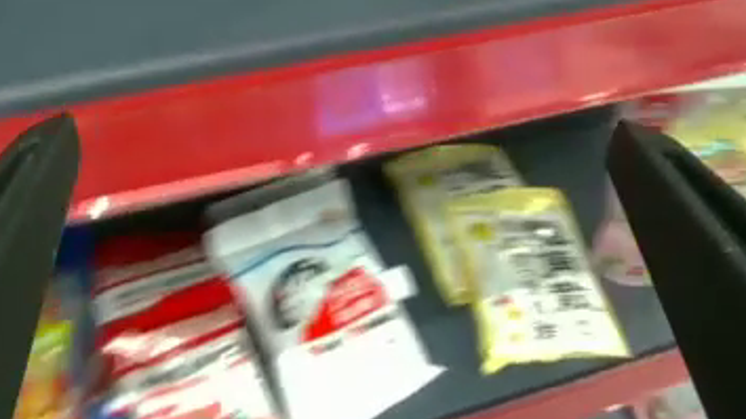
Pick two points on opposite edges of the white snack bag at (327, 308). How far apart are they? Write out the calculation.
Physical size ≈ 21.5 cm
Edges: (279, 200), (375, 415)
Apparent size = √((375 - 279)² + (415 - 200)²) = 235 px
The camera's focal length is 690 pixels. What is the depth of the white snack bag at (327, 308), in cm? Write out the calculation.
Depth = focal length × physical size / apparent size = 690 × 21.5 / 235 = 63.1 cm
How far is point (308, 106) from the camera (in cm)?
25.6
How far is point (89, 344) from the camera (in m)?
0.607
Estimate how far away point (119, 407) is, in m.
0.580
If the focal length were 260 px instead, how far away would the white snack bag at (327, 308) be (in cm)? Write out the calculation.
Depth = focal length × physical size / apparent size = 260 × 21.5 / 235 = 23.8 cm
